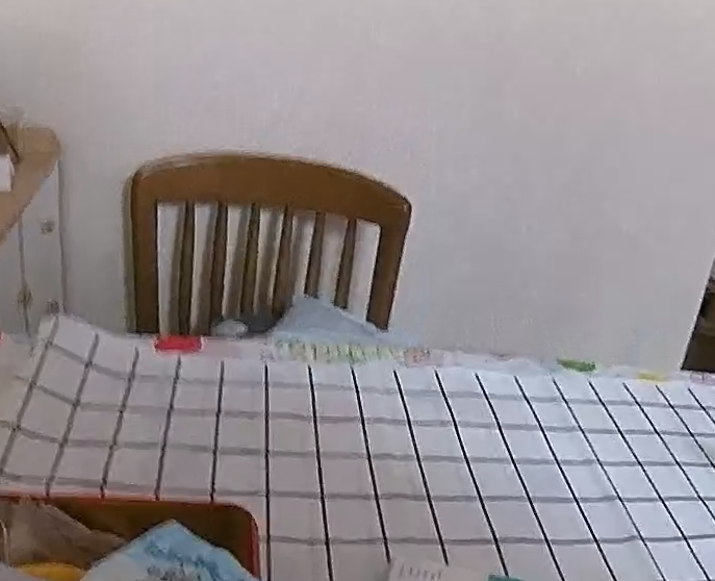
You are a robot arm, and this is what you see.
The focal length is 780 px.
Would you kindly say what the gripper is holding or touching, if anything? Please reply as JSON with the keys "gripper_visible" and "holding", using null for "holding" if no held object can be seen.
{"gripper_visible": false, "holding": null}
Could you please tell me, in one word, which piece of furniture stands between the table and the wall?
Chair
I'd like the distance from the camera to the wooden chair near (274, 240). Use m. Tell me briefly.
Depth: 1.31 m.
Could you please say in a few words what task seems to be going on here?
No clear task visible
